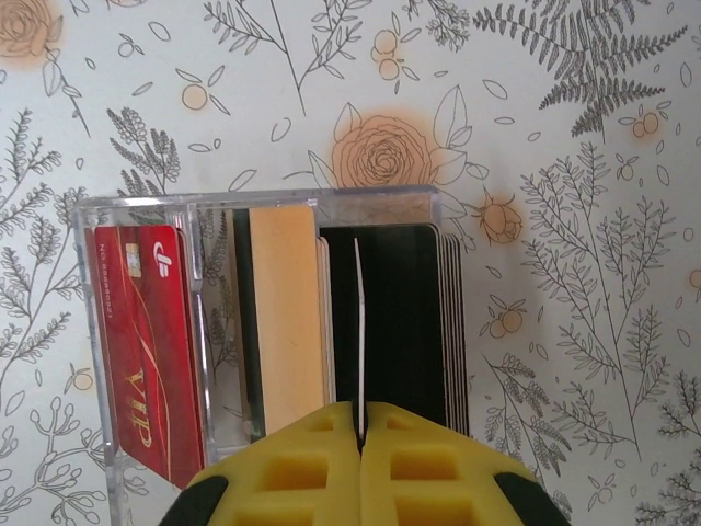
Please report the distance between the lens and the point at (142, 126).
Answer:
The depth is 15.9 cm.
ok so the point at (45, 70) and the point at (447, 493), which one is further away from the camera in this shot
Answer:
The point at (45, 70).
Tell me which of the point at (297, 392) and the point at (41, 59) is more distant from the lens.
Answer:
That would be the point at (41, 59).
